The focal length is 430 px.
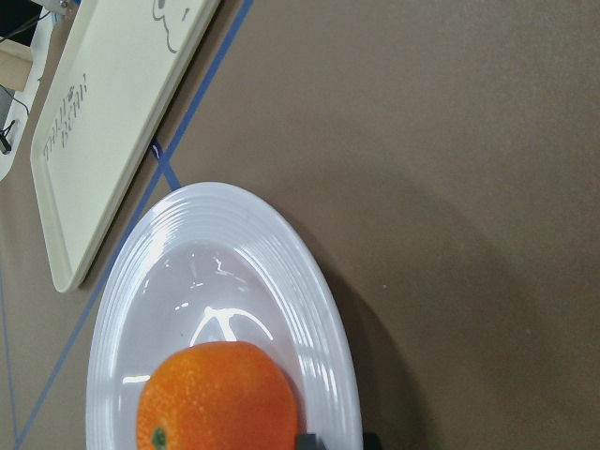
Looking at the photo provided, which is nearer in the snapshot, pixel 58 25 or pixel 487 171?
pixel 487 171

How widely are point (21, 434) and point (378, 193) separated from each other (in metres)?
0.504

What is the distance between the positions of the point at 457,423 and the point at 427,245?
6.3cm

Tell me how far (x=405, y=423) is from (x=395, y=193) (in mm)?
89

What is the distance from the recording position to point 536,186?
0.465 ft

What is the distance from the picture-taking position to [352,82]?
0.203m

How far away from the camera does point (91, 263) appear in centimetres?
38.8

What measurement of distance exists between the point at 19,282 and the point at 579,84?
61.4cm

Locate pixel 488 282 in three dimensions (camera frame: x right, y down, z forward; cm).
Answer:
(6.4, 2.0, 14.8)

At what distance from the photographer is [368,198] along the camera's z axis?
0.188m

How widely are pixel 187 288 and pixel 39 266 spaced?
355 millimetres

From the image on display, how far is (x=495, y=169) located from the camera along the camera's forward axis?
0.152 metres

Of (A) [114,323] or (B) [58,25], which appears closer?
(A) [114,323]

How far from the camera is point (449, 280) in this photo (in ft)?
0.518

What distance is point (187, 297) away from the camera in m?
0.234

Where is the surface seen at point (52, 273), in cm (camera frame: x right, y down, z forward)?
(-24.1, 4.8, 42.1)

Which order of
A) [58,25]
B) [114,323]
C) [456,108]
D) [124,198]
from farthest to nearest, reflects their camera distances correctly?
1. [58,25]
2. [124,198]
3. [114,323]
4. [456,108]

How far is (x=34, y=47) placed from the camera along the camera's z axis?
113.8 centimetres

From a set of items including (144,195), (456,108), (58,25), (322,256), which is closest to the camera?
(456,108)

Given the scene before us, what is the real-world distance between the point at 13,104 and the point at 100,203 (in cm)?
109.3

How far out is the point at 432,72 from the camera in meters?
0.174

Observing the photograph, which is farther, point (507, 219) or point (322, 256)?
point (322, 256)

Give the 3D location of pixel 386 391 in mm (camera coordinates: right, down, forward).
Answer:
(33, 66, 170)
